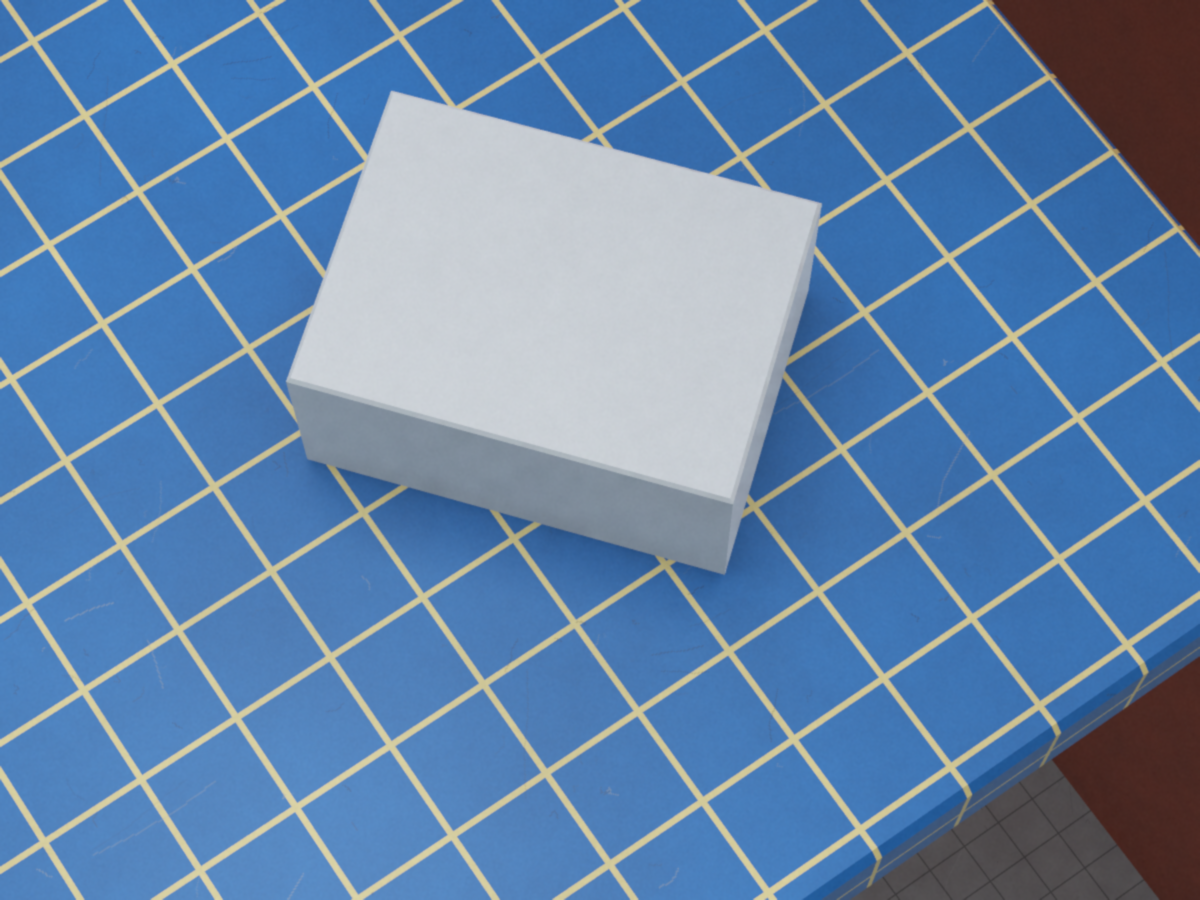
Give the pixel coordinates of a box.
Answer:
[554, 330]

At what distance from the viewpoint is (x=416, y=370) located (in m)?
0.578

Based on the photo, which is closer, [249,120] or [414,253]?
[414,253]

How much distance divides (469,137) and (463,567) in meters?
0.092

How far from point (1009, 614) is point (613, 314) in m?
0.108

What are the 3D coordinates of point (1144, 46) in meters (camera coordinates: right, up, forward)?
(0.187, 0.138, 0.979)

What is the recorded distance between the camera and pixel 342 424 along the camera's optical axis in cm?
59.2

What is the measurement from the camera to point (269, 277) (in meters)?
0.635

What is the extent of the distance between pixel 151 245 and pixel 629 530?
0.129m

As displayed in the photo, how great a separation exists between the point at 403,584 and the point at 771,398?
0.288ft

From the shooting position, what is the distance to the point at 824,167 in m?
0.645

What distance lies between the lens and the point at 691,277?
585 millimetres

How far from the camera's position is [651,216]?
0.590m

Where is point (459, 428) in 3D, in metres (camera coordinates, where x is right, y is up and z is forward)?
(-0.028, 0.004, 0.574)

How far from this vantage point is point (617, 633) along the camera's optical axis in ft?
1.985

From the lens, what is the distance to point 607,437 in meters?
0.572

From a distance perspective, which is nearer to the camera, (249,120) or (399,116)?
(399,116)

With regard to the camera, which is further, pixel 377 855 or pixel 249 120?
pixel 249 120
